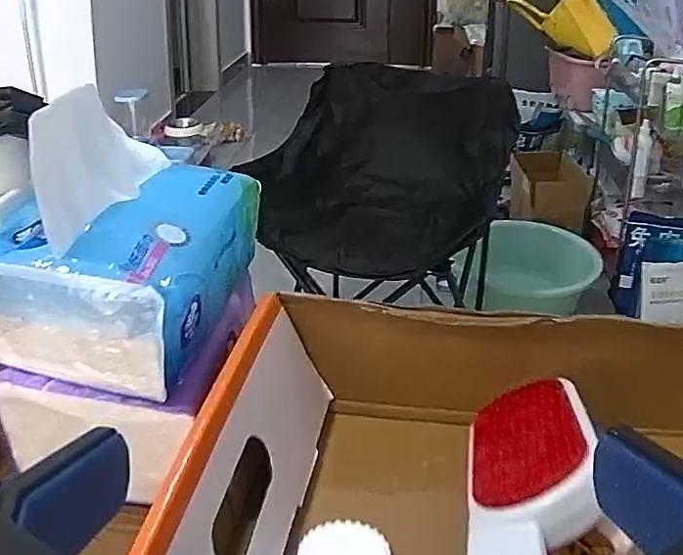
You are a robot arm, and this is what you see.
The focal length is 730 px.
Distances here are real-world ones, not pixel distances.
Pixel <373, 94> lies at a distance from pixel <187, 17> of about 229.4 cm.
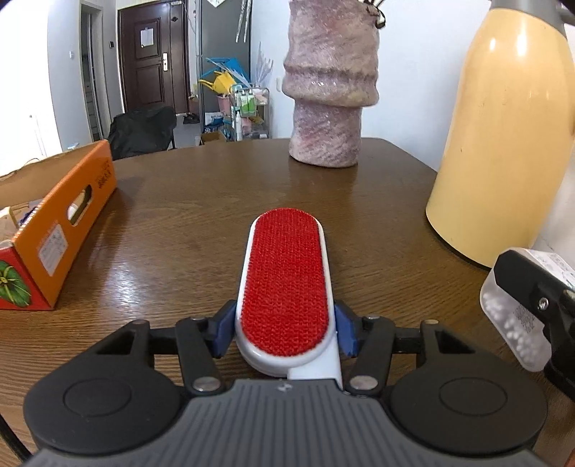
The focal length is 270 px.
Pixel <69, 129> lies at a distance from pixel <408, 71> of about 304.1 cm.
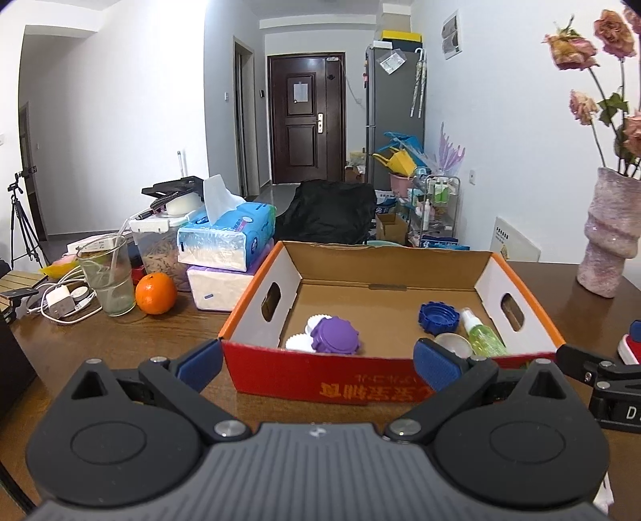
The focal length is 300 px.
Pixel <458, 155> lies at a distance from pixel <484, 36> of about 88.1 cm.
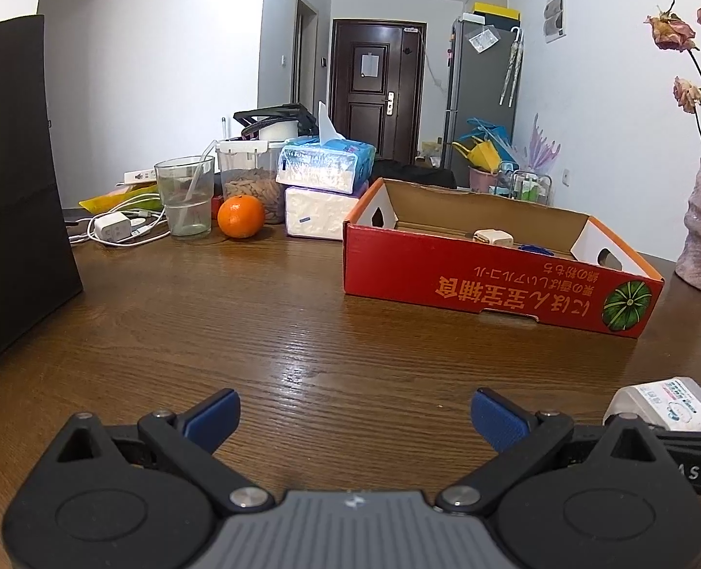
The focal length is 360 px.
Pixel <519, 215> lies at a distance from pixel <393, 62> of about 443.6 cm.
